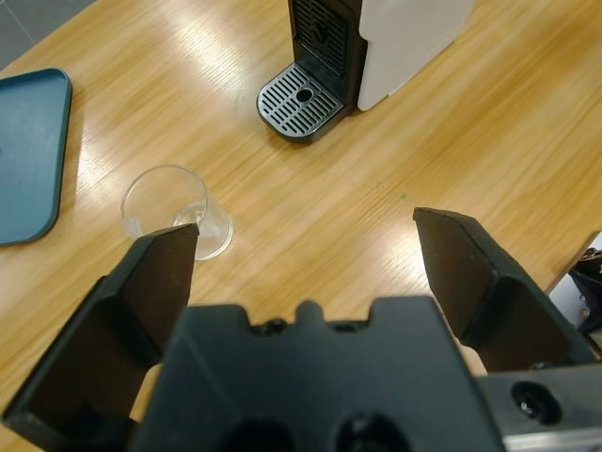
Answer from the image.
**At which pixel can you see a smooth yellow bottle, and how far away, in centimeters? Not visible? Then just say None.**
None

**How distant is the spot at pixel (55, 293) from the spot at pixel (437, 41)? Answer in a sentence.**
The segment joining the spot at pixel (437, 41) and the spot at pixel (55, 293) has a length of 51.5cm.

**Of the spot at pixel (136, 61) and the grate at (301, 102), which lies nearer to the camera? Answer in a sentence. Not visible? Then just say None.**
Of the spot at pixel (136, 61) and the grate at (301, 102), the one in front from the camera's view is the grate at (301, 102).

